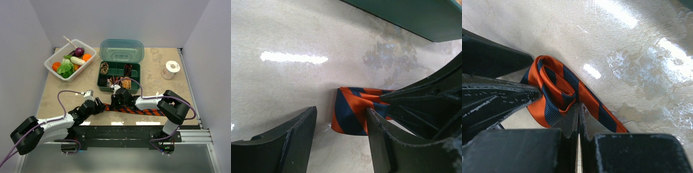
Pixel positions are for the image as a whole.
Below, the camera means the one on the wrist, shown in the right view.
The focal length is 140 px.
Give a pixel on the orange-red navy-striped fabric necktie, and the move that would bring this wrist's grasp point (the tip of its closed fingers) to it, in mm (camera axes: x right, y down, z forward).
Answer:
(550, 104), offset (-25, -4, -27)

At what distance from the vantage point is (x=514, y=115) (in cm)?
20.6

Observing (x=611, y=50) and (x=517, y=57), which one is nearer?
(x=611, y=50)

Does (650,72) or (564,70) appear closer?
(650,72)

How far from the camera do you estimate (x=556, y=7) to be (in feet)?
0.493

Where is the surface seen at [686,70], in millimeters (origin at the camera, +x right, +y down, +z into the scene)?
(84, -15, 111)

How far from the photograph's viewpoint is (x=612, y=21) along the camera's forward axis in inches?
5.07

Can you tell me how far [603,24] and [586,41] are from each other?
2.2cm

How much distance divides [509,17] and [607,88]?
6.13 inches

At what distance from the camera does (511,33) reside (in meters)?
0.184

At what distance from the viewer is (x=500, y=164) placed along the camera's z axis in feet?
0.095

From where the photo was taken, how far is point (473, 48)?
0.447 ft

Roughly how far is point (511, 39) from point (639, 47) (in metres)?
0.158

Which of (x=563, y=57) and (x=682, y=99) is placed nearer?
(x=682, y=99)

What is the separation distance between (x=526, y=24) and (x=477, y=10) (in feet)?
0.326

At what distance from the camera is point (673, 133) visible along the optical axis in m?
0.122

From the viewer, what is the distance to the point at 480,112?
109 mm

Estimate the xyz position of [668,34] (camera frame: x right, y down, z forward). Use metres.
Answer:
(0.070, -0.043, 0.112)
